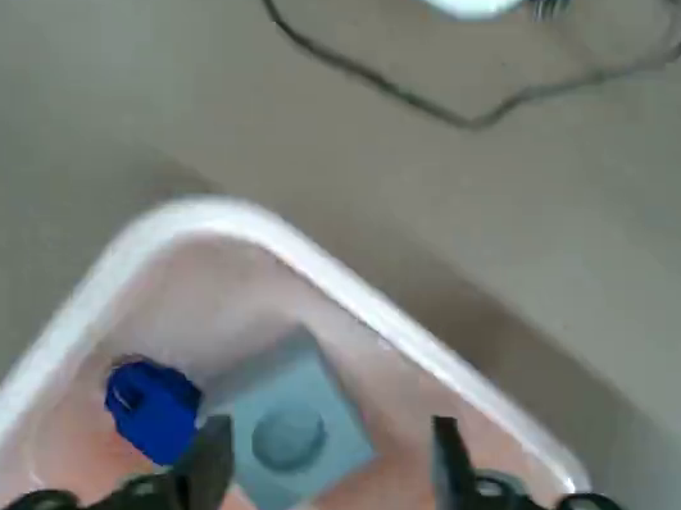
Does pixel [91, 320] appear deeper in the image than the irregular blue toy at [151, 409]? no
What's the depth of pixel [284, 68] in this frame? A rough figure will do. Its depth is about 38 cm.
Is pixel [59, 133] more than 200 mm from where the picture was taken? yes
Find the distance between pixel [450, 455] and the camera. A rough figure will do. 12 cm from the camera.
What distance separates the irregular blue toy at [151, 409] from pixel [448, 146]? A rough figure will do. 29 cm or so.
